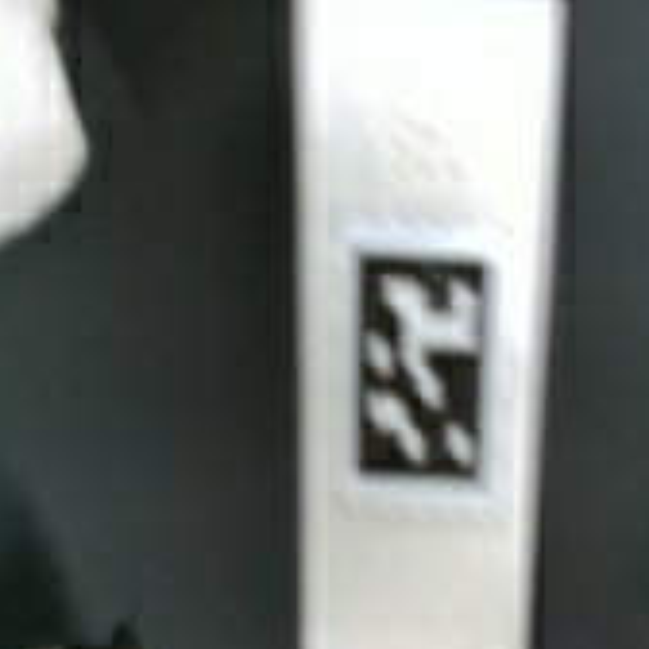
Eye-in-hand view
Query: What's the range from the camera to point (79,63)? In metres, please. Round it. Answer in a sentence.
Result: Along the camera's viewing axis, point (79,63) is 0.13 metres out.
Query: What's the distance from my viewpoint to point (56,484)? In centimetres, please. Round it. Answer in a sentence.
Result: The camera sees point (56,484) at a depth of 14 centimetres.
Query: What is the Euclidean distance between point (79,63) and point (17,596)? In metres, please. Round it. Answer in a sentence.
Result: The segment joining point (79,63) and point (17,596) has a length of 0.07 metres.
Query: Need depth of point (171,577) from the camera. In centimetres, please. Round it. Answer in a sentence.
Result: Along the camera's viewing axis, point (171,577) is 15 centimetres out.
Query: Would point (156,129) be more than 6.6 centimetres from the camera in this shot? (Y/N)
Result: Y
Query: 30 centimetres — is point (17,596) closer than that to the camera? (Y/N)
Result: Y
